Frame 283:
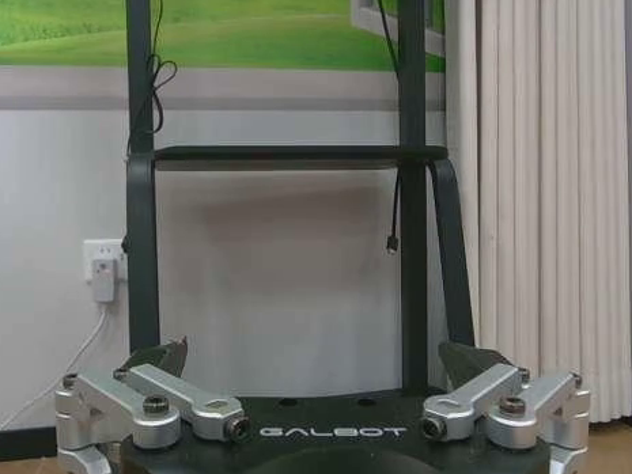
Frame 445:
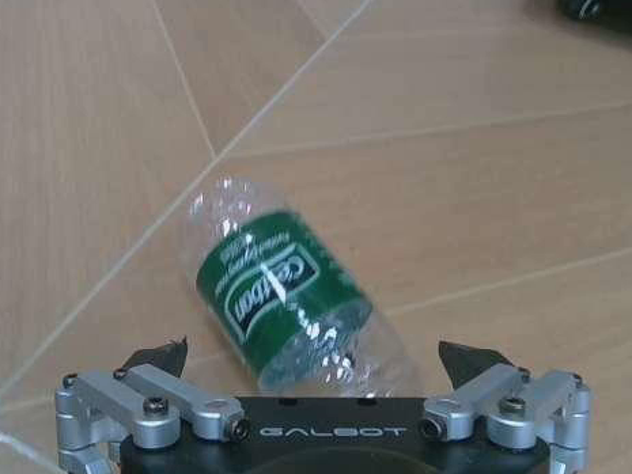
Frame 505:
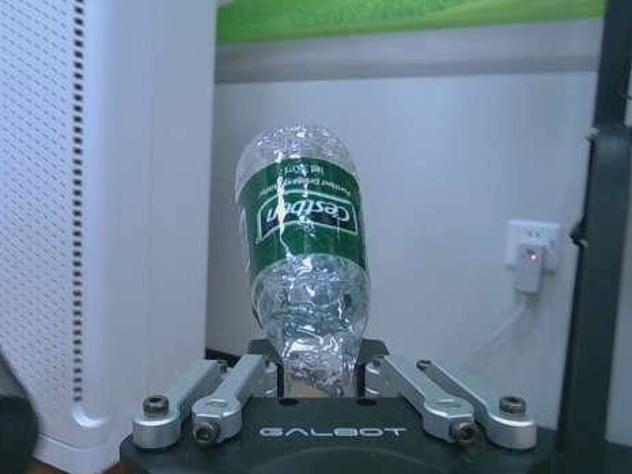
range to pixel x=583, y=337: 66.8cm
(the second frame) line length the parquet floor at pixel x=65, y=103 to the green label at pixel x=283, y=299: 26.2cm
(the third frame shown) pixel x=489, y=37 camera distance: 96.1cm
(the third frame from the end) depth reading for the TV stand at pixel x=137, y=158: 83.3cm
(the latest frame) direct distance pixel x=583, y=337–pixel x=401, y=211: 46.1cm
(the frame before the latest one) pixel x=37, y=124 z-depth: 36.4cm
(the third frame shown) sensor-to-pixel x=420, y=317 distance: 106.8cm
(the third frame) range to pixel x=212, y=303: 128.0cm
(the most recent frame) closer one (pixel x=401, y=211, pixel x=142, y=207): pixel x=142, y=207
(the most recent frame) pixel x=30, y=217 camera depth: 73.6cm
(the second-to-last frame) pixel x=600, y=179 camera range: 40.9cm
